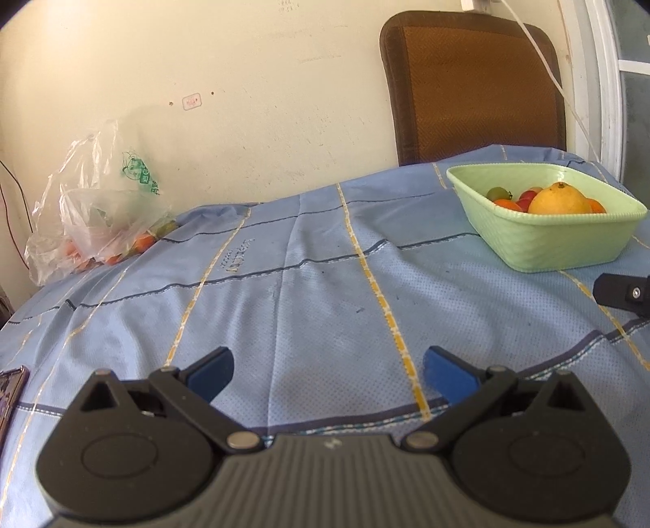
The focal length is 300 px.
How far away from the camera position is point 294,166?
1.577ft

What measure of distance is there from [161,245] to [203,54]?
32.4 cm

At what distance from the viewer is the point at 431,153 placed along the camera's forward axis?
0.461 meters

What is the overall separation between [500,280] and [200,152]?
0.483m

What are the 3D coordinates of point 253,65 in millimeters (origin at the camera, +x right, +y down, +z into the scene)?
(-126, -340, 382)

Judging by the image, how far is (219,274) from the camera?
0.290m

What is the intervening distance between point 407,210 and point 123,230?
0.430 metres

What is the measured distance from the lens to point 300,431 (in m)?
0.131

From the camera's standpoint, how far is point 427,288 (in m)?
0.204

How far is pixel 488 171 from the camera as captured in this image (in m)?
0.298

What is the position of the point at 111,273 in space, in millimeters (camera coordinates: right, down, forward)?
(-324, -9, 359)

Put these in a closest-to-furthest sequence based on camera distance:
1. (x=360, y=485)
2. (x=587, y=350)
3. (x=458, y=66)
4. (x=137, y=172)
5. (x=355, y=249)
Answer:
(x=360, y=485), (x=587, y=350), (x=355, y=249), (x=458, y=66), (x=137, y=172)

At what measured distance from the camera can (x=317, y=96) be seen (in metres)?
0.419

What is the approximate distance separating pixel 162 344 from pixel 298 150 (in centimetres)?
37.9

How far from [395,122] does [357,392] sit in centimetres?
43.1

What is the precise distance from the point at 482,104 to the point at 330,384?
50.9 cm

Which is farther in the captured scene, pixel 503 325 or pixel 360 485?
pixel 503 325

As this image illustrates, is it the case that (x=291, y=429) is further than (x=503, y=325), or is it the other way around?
(x=503, y=325)

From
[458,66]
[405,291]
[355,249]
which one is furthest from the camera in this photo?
[458,66]

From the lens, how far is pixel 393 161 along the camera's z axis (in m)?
0.481

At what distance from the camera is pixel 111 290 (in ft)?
1.026

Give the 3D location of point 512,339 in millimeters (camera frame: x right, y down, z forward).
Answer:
(105, 35, 151)

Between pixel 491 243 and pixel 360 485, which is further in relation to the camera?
pixel 491 243
